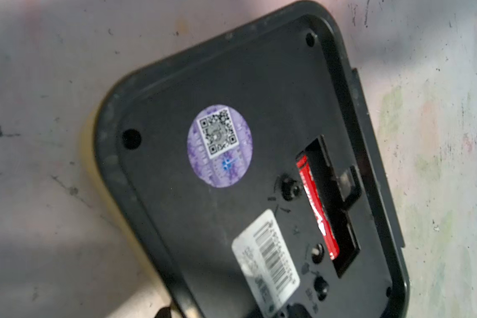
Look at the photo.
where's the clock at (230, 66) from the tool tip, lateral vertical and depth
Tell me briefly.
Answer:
Looks like 0.1 cm left, 6.8 cm up and 3.1 cm forward.
